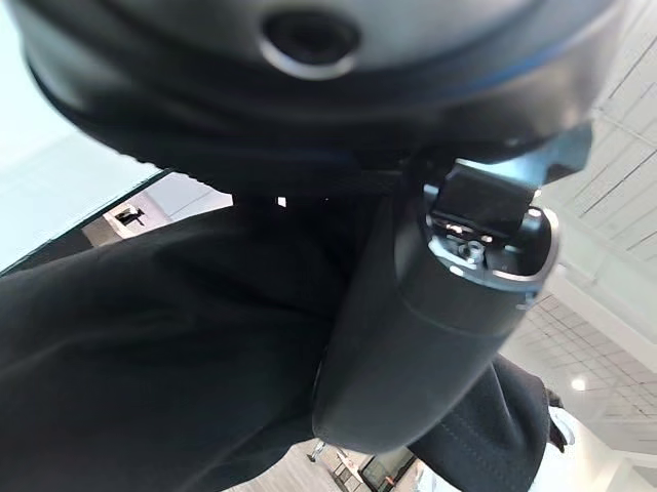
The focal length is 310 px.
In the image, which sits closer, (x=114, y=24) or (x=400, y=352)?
(x=114, y=24)

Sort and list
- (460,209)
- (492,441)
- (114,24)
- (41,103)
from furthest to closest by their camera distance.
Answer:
(41,103) → (492,441) → (460,209) → (114,24)

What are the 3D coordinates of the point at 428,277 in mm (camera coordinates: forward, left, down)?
(63, -17, 4)

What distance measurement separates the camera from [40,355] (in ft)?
0.290

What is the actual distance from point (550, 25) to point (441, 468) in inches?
4.55

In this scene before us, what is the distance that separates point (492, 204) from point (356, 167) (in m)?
0.030

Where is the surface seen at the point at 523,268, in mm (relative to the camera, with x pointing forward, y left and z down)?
(65, -37, 2)

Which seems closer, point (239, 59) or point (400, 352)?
point (239, 59)

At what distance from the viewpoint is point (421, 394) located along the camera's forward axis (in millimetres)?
76

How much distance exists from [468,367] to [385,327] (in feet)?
0.070

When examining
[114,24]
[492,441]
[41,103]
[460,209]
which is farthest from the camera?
[41,103]

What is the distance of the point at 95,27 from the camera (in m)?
0.044

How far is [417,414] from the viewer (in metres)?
0.079

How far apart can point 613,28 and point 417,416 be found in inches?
3.33

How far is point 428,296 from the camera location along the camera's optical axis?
0.212 feet

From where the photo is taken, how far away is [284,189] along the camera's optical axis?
0.079 m

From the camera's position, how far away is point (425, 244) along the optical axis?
6.2 cm

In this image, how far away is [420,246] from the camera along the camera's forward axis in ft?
0.207

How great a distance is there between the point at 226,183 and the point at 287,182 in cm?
1.5

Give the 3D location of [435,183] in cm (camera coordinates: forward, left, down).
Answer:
(6.4, -1.9, -1.5)

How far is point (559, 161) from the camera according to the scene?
0.064m

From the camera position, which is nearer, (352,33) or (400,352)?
(352,33)

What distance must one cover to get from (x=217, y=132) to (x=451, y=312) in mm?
59
